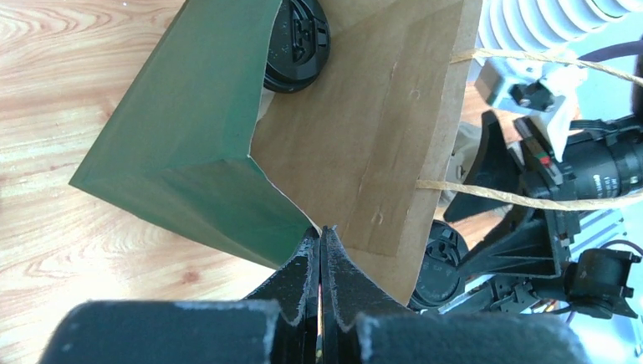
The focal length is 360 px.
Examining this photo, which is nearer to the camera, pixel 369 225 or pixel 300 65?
pixel 369 225

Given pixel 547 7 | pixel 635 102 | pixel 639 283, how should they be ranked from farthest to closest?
1. pixel 639 283
2. pixel 547 7
3. pixel 635 102

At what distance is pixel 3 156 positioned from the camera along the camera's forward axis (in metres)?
0.308

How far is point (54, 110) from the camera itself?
0.327 m

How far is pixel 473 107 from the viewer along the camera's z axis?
567 millimetres

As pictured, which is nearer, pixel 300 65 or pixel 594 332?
pixel 300 65

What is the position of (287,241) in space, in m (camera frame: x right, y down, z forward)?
(-0.015, 0.026, 0.155)

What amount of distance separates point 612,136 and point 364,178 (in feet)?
0.654

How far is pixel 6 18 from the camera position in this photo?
1.048ft

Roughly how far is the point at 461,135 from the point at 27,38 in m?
0.456

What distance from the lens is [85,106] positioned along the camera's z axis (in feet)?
1.110

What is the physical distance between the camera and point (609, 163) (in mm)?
258

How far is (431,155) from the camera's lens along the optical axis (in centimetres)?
19.0

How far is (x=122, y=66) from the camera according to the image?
356mm

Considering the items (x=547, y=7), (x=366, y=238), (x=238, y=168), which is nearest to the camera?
(x=238, y=168)

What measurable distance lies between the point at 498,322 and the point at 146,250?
14.56 inches

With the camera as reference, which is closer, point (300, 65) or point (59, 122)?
point (300, 65)

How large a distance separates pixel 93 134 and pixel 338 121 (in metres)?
0.240

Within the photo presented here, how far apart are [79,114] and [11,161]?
0.067 meters

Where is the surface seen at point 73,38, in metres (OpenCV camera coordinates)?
(-0.232, -0.135, 0.340)

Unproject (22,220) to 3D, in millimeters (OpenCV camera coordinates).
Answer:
(-257, 33, 309)

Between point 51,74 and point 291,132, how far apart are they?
229mm

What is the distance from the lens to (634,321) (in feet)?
2.323
